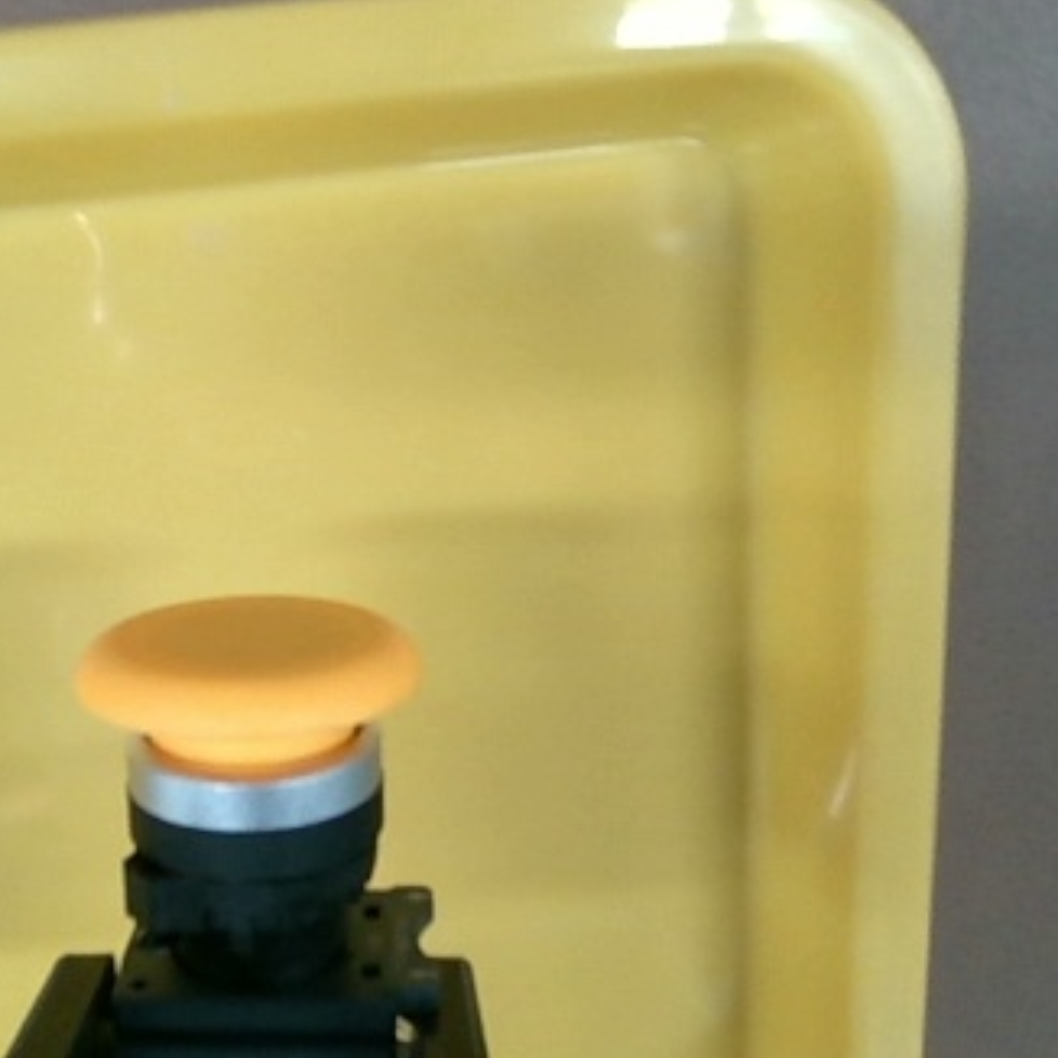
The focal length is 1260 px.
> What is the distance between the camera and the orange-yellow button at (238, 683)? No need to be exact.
approximately 13 centimeters
